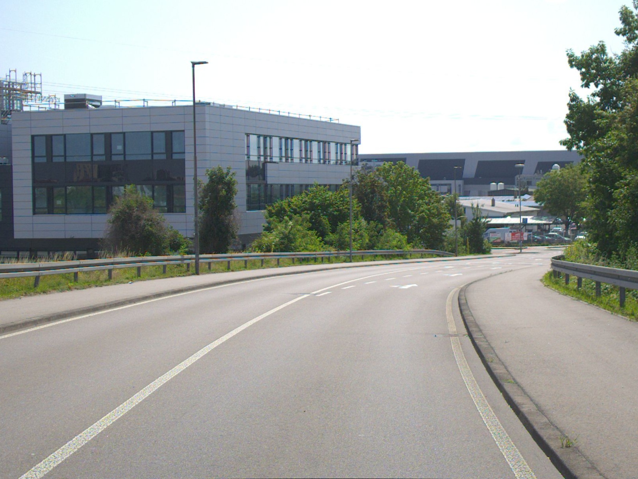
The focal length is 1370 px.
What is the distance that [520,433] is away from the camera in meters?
10.2

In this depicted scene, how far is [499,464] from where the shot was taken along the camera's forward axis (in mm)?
8811

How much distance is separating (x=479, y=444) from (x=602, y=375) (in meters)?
4.00

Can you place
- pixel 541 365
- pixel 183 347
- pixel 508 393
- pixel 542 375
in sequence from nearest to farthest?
pixel 508 393, pixel 542 375, pixel 541 365, pixel 183 347

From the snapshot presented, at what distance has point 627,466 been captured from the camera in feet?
27.3

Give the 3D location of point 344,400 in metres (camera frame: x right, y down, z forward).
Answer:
(0.23, 1.43, 12.25)

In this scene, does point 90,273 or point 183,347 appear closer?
point 183,347

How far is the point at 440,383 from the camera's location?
1365cm

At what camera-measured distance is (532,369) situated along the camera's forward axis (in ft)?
46.4

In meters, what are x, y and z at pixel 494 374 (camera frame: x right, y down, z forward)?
(1.86, 1.42, 14.51)

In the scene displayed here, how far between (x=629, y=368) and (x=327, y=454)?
5.75m

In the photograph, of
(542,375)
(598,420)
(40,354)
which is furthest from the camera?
(40,354)

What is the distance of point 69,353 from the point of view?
16560 millimetres

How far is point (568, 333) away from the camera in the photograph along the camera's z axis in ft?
62.0

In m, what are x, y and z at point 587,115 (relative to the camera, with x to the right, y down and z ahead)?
(9.85, -4.54, 50.11)

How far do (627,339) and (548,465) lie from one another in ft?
29.7

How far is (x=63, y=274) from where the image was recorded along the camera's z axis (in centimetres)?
3582

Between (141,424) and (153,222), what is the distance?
4866cm

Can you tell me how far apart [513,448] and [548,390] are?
2812 millimetres

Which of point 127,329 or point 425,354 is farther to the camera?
point 127,329

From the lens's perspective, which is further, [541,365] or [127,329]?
[127,329]

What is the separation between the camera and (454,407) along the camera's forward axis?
462 inches

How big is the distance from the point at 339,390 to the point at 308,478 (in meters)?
4.70
